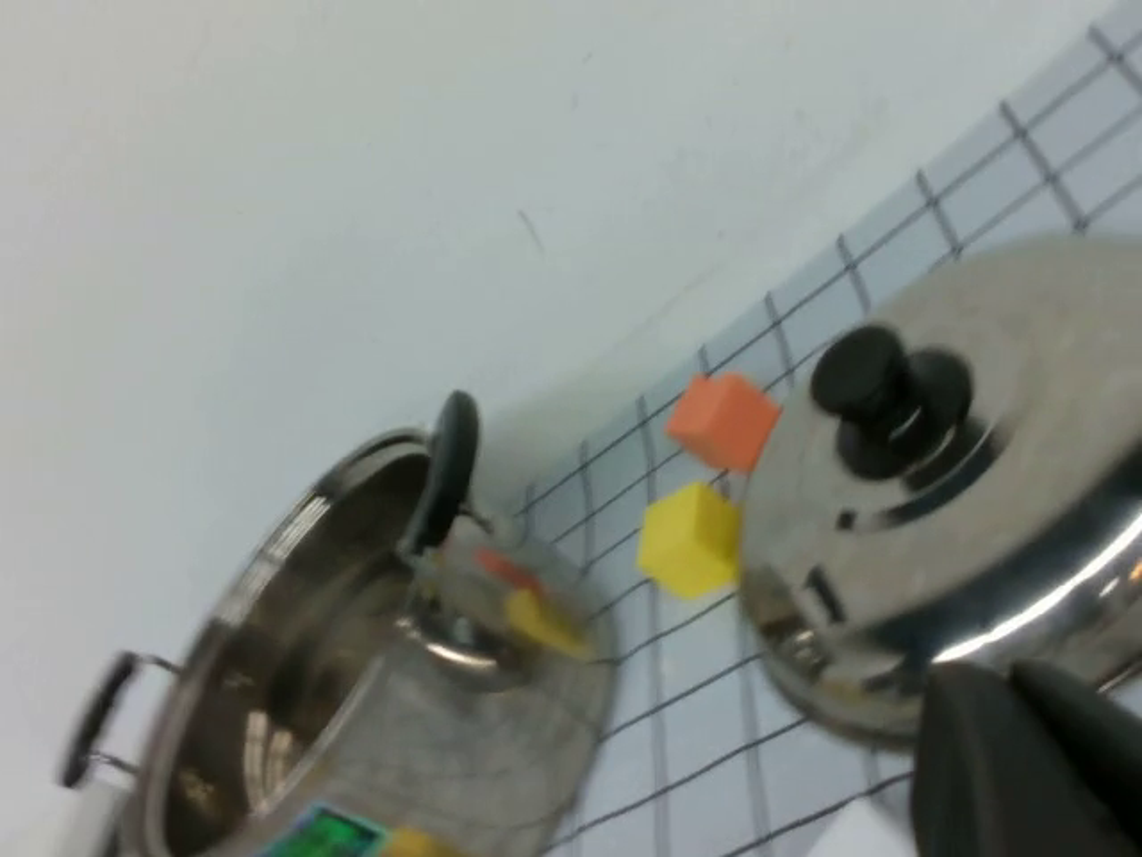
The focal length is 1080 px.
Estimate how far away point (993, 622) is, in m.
0.337
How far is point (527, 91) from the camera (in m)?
0.527
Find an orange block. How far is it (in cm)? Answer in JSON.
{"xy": [723, 418], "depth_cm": 52.1}
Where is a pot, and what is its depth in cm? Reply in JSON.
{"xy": [363, 704], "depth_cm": 41.9}
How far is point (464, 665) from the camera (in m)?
0.447
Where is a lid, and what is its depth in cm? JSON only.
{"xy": [950, 472], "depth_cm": 36.7}
